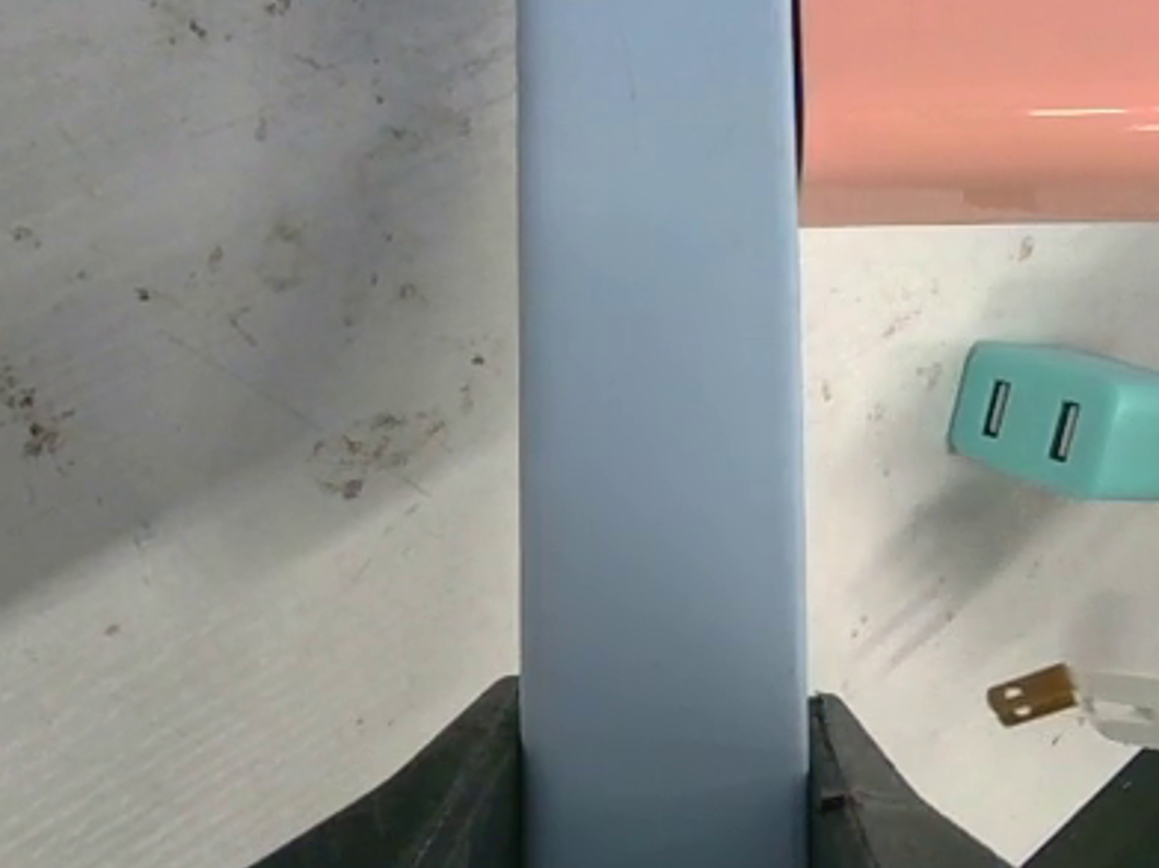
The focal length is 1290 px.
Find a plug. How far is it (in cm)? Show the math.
Pixel: (1089, 425)
Opposite edges: (1064, 496), (1103, 356)
Apparent size = √((1103 − 1064)² + (496 − 356)²) = 145 px
True size ≈ 3.1 cm
Distance from the camera = focal length × true size / apparent size = 1290 × 3.1 / 145 = 27.6 cm
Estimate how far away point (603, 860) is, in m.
0.12
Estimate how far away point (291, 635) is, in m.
0.20
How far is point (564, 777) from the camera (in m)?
0.12
